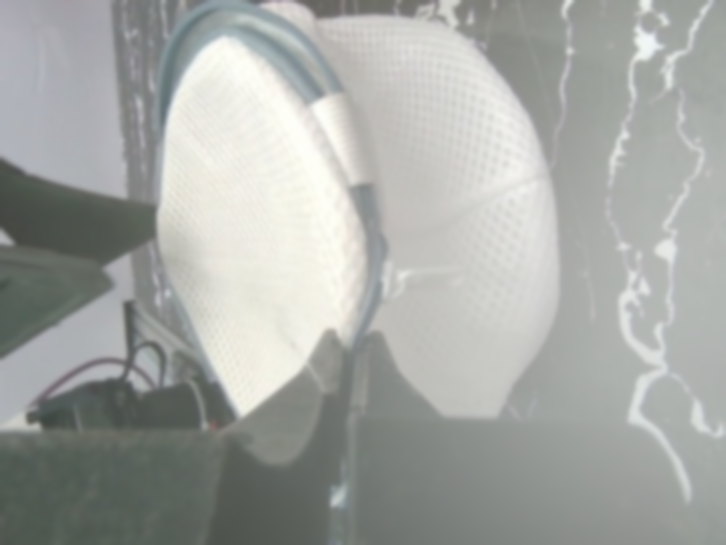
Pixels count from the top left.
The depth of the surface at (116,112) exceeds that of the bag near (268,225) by 556 millimeters.
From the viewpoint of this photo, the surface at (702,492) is 174 millimeters away.
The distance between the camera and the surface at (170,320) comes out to 645 millimeters.
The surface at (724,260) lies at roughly 162 millimeters from the camera.
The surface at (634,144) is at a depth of 181 millimeters.
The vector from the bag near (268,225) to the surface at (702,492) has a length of 172 millimeters.
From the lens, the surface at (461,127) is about 164 millimeters away.
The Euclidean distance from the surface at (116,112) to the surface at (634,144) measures 715 millimeters.
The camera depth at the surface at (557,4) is 198 millimeters.
